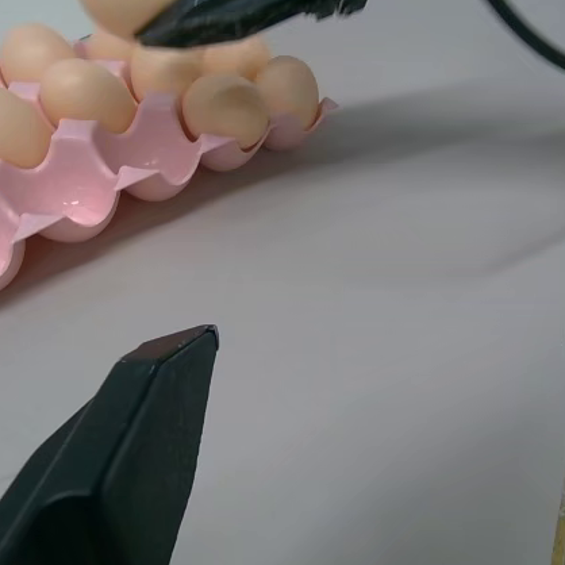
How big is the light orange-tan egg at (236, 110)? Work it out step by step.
Physical size ≈ 4.4 cm
Edge pixels: (183, 97), (268, 119)
Size in pixels = √((268 − 183)² + (119 − 97)²) = 88 px
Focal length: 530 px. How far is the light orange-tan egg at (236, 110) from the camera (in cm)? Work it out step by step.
Distance = focal length × physical size / size in pixels = 530 × 4.4 / 88 = 26.5 cm
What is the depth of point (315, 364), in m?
0.217
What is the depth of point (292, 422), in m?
0.198
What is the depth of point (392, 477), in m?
0.188
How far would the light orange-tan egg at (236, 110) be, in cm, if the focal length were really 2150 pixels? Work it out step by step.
Distance = focal length × physical size / size in pixels = 2150 × 4.4 / 88 = 107.5 cm
